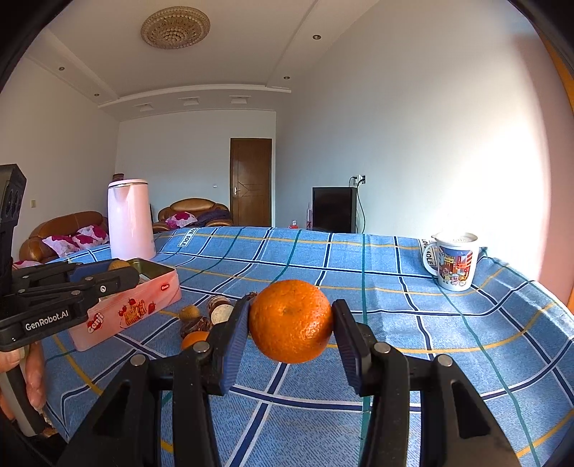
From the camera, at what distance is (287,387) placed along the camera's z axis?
16.1cm

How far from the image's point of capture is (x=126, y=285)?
0.138 metres

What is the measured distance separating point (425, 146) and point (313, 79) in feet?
7.049

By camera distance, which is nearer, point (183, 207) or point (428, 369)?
point (428, 369)

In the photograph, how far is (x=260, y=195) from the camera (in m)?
4.556

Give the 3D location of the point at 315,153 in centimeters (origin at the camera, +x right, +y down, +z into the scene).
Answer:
(32.2, -116.3, 256.0)

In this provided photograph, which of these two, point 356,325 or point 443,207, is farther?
point 443,207

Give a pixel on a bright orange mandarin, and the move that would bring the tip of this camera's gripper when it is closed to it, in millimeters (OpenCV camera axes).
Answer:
[291,320], offset (0, -2, -30)

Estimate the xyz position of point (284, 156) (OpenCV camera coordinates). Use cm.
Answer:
(-9.8, -167.8, 383.1)

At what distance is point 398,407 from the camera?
0.151 ft

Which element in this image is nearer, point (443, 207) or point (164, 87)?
point (443, 207)

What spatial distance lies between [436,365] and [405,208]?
4.826 feet

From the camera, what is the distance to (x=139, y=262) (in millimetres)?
361

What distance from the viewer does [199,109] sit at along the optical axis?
3.634 m

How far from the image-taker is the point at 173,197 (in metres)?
3.892

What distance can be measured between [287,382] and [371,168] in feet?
5.710

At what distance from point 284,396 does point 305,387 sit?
20 millimetres

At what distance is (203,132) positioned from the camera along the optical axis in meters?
3.803
